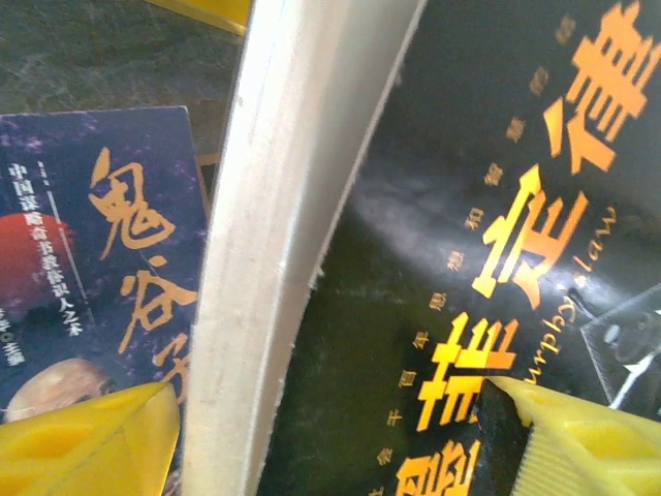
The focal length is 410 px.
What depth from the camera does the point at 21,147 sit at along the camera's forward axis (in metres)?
0.14

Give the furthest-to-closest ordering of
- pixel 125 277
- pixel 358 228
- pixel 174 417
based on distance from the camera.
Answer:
pixel 125 277, pixel 174 417, pixel 358 228

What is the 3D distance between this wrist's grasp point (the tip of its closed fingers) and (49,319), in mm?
121

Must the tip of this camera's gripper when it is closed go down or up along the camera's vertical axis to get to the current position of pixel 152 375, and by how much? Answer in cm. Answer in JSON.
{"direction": "down", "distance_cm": 2.5}

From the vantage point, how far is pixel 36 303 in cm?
14.9

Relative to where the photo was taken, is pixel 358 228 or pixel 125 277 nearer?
pixel 358 228

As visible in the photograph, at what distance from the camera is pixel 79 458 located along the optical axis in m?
0.06

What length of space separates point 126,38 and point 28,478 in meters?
0.21

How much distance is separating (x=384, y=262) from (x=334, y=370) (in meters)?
0.02

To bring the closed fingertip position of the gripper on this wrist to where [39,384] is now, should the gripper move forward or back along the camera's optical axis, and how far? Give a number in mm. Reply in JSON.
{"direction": "forward", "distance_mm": 56}

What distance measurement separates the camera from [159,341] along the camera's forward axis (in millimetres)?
195

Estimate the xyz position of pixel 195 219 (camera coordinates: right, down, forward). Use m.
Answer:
(-0.066, -0.015, 0.207)

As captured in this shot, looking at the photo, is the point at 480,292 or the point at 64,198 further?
the point at 64,198

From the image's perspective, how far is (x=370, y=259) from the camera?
0.211 ft

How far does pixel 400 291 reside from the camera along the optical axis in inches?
2.74

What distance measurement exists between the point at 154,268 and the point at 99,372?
0.05 m

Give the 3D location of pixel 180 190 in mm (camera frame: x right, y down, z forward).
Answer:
(-71, -28, 197)

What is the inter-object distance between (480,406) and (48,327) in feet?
0.50

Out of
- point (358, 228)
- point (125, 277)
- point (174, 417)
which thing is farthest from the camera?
point (125, 277)

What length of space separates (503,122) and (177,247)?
0.17 m

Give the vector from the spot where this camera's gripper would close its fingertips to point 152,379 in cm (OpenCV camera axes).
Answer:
(-8.3, 2.7, 9.8)

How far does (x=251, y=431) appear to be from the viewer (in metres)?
0.07

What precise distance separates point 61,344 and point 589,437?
0.563ft

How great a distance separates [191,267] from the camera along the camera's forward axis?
20.8 cm

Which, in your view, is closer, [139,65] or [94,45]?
[94,45]

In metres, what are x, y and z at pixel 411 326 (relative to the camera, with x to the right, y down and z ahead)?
(0.016, 0.014, 0.074)

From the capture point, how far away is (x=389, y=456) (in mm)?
82
